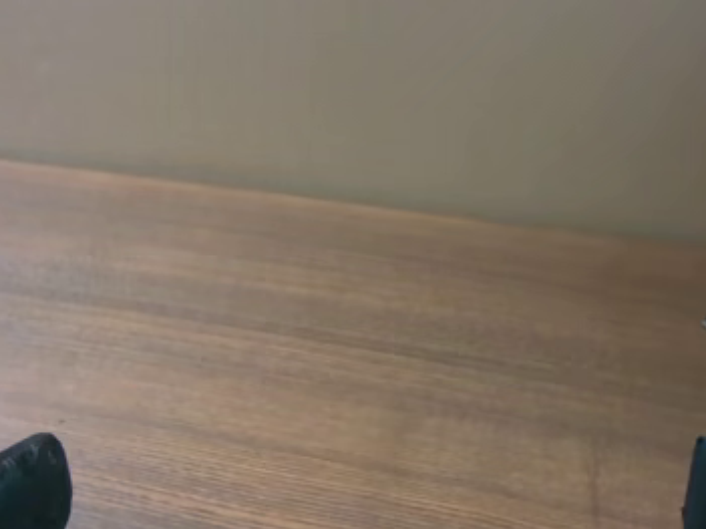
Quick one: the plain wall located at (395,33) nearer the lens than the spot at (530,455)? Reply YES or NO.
NO
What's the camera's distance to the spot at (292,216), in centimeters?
61.5 centimeters
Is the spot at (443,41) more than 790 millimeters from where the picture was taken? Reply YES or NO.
NO
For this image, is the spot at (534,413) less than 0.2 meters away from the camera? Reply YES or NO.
NO
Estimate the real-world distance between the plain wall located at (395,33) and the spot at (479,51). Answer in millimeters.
78 millimeters
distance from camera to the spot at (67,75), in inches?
26.1 inches
